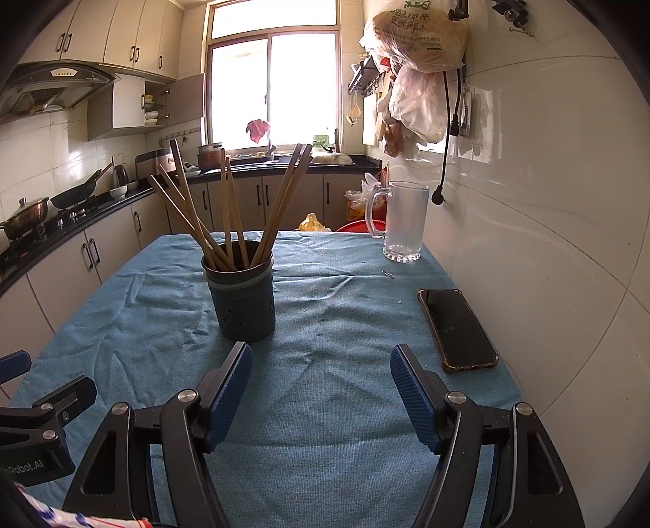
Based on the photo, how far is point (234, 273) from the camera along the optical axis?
0.237 meters

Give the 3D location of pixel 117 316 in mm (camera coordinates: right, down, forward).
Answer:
(-338, 59, 310)

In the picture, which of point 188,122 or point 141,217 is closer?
point 141,217

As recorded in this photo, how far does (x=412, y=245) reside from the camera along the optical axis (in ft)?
1.537

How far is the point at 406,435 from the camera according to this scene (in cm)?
18.7

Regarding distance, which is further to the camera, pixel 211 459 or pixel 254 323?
pixel 254 323

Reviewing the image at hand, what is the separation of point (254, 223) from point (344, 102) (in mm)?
1161

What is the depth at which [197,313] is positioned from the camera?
33.3 centimetres

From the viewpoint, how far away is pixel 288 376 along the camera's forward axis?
25.0 cm

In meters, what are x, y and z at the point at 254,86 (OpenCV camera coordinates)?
(-0.562, -1.638, 1.580)

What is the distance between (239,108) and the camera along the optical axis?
66.13 inches

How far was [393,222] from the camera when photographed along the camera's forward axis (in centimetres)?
46.1

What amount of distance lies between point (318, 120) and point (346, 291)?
190.9 centimetres

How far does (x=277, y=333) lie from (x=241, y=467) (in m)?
0.176

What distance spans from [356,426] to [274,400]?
0.273 ft

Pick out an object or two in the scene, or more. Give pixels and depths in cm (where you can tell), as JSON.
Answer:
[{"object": "dark holder", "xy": [240, 295], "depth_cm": 25.2}, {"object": "glass mug", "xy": [402, 221]}, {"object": "black phone", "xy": [457, 329], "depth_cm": 29.7}]

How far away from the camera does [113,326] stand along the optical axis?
28.7 cm
